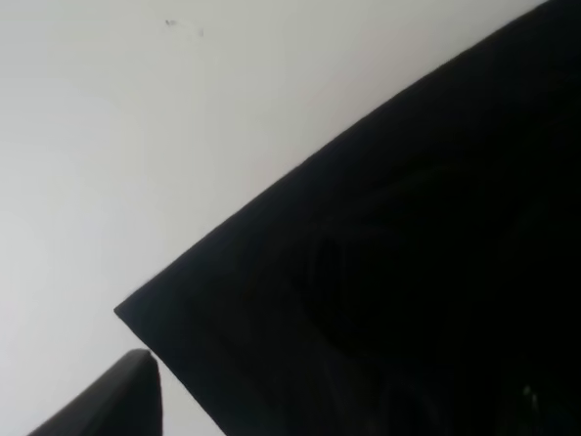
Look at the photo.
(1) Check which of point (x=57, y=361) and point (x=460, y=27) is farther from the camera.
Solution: point (x=57, y=361)
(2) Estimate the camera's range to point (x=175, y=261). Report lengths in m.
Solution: approximately 0.185 meters
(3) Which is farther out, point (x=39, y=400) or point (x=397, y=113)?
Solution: point (x=39, y=400)
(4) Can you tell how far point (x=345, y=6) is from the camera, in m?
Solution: approximately 0.164 meters
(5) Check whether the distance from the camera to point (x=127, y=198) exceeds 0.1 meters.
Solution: yes
